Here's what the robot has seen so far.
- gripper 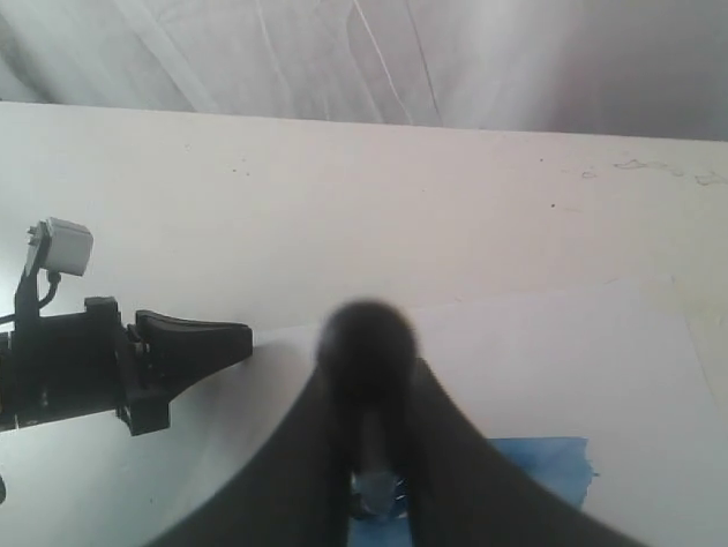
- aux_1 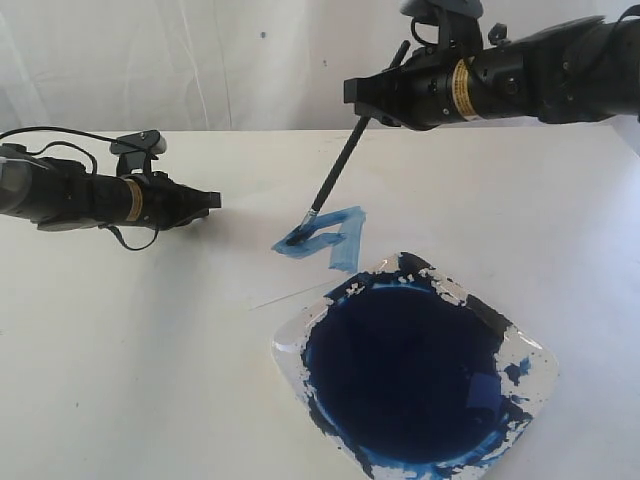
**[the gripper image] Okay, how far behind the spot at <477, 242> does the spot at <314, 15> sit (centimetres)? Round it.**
Just about 16 cm.

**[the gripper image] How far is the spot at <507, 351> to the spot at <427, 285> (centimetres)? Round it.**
My estimate is 8 cm.

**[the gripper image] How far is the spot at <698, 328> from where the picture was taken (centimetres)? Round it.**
Maybe 31 cm.

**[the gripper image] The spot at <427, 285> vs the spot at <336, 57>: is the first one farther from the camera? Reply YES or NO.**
NO

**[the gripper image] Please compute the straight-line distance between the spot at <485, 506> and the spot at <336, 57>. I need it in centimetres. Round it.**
Around 58 cm.

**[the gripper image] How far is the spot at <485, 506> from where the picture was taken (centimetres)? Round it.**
It's roughly 7 cm from the lens.

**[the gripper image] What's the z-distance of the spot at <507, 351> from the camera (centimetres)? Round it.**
Estimated at 34 cm.

